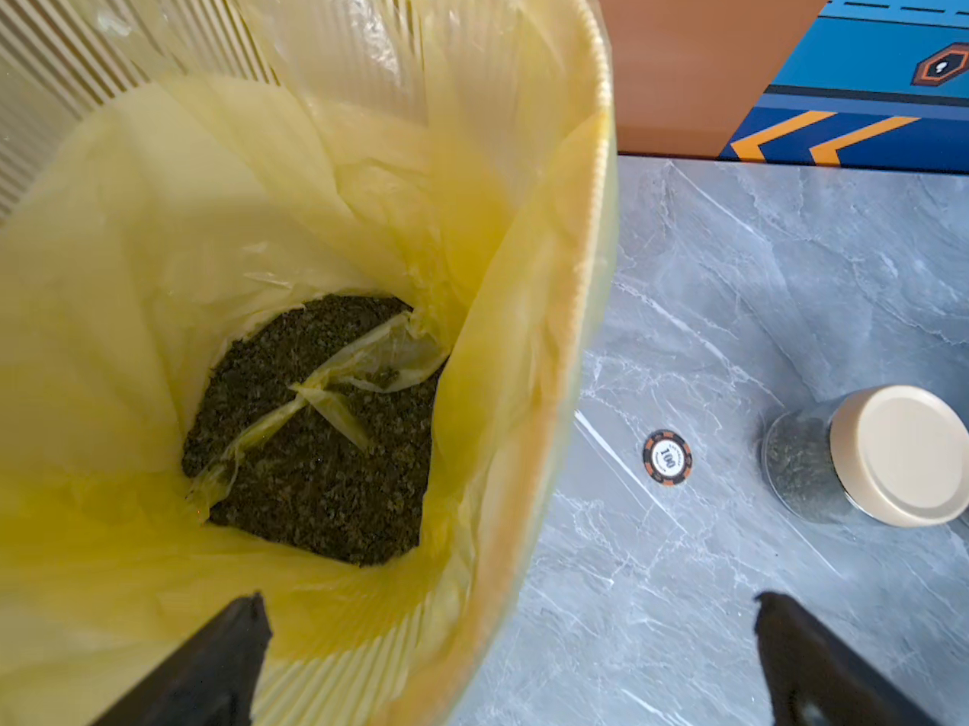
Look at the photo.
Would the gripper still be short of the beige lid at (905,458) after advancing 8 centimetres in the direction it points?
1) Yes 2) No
1)
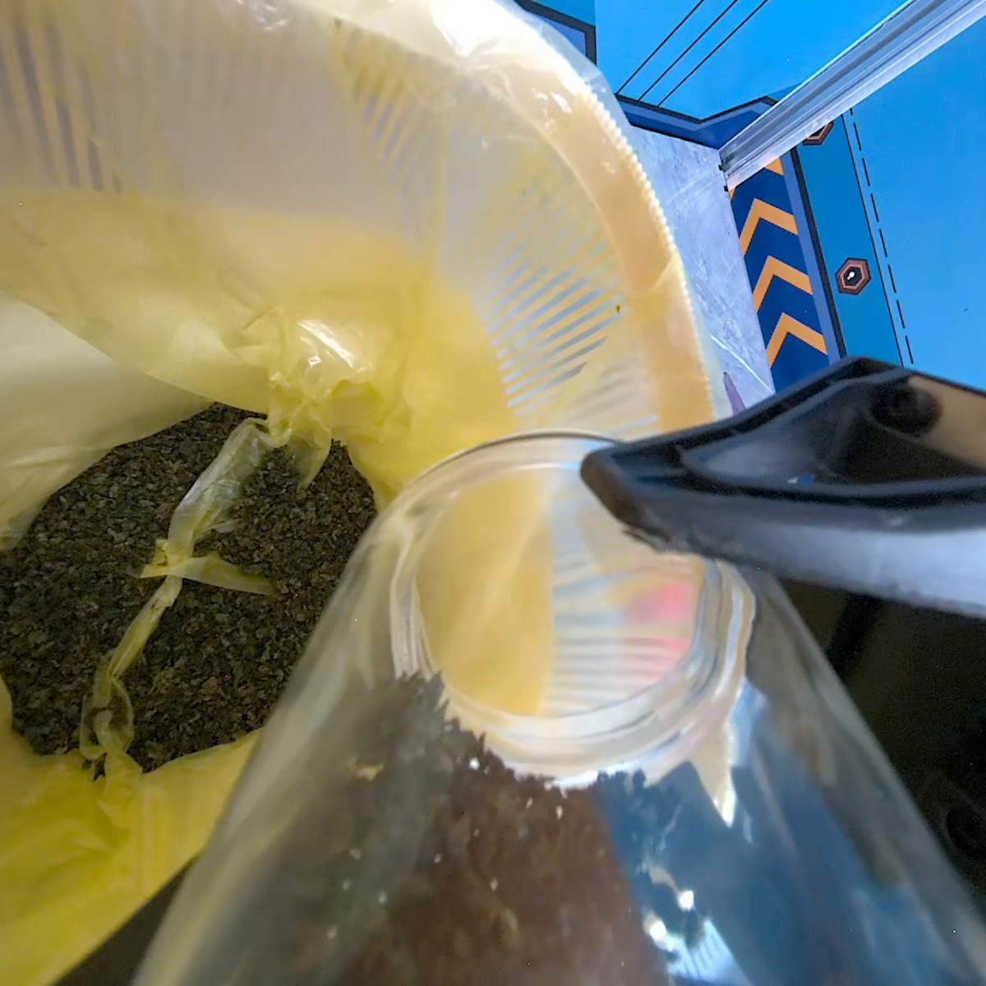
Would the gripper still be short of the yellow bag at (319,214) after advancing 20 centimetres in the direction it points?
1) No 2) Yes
1)
